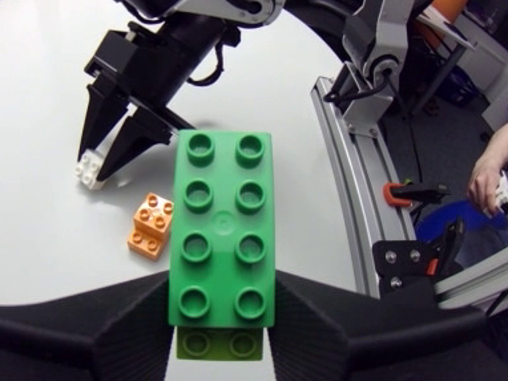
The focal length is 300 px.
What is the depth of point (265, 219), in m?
0.093
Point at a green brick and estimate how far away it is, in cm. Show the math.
Location: (222, 230)
Opposite edges: (172, 228), (273, 228)
Size in pixels = 273 - 172 = 101 px
True size ≈ 3.1 cm
Distance = focal length · true size / size in pixels = 300 · 3.1 / 101 = 9.2 cm
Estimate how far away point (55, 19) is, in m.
0.475
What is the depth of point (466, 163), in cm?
158.4
